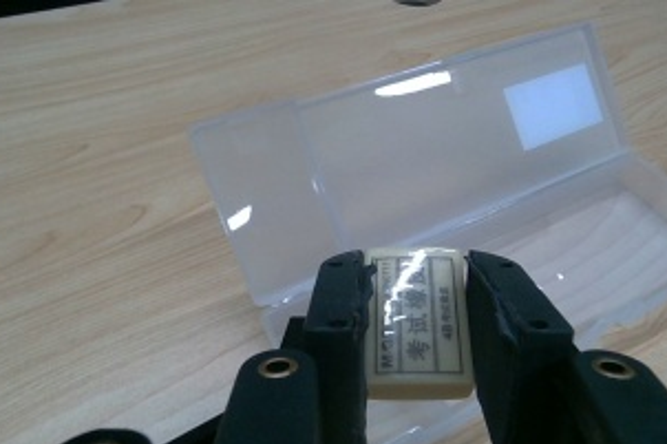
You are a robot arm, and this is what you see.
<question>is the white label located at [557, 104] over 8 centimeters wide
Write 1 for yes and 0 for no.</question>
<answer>0</answer>
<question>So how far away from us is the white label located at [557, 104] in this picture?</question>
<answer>0.243 meters</answer>
